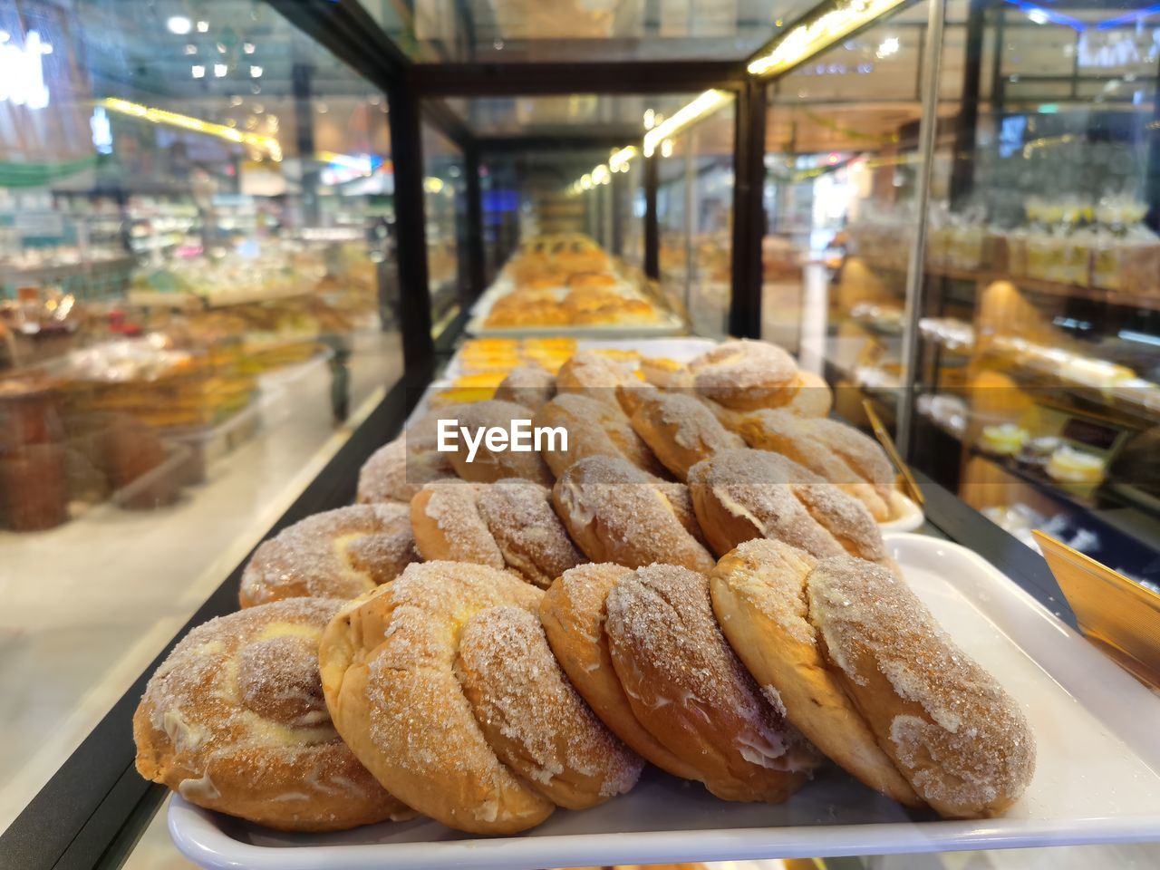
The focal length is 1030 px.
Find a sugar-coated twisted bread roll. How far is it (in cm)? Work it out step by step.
Location: (465, 700)
Edge pixels: (347, 605), (595, 803)
Size in pixels = √((595 - 347)² + (803 - 605)²) = 317 px
True size ≈ 11.0 cm
Distance = focal length × true size / size in pixels = 1030 × 11.0 / 317 = 35.7 cm
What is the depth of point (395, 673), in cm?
35.5
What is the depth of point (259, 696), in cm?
37.1
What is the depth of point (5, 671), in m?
0.46
